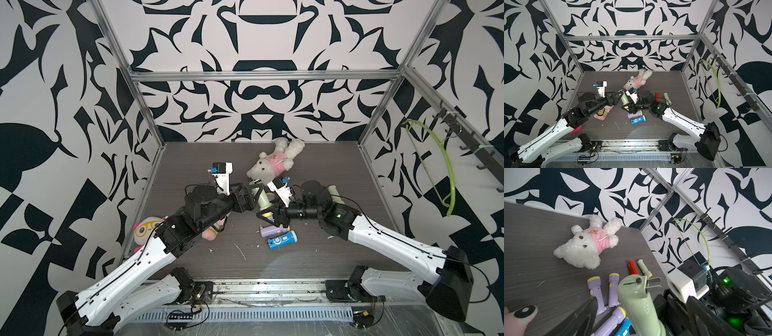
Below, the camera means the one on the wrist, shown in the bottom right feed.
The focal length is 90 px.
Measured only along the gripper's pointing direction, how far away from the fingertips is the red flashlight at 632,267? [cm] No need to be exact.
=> about 37 centimeters
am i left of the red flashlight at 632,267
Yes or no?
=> no
